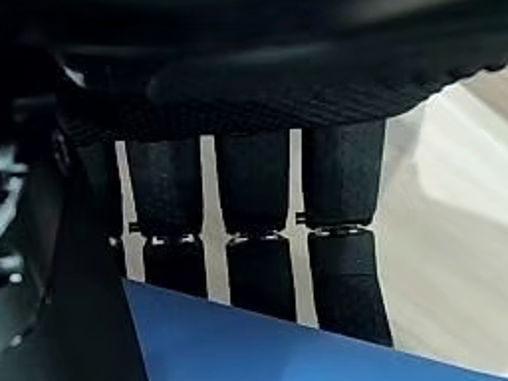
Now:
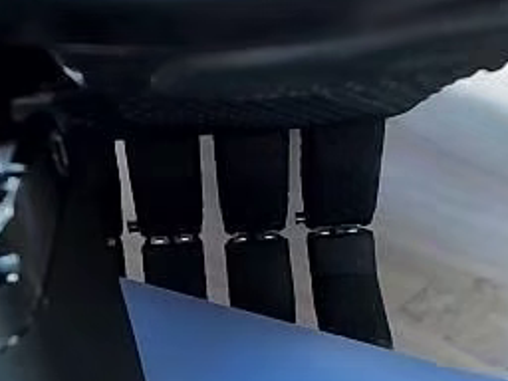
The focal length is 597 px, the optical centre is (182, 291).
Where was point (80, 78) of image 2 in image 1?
on the gripper
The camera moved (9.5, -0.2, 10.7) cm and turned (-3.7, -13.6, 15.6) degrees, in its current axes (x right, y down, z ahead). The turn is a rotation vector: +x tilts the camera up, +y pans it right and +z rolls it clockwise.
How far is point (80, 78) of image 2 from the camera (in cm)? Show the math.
In image 1: it moves with the camera, so can't triangulate
Estimated depth ≈ 5.7 cm
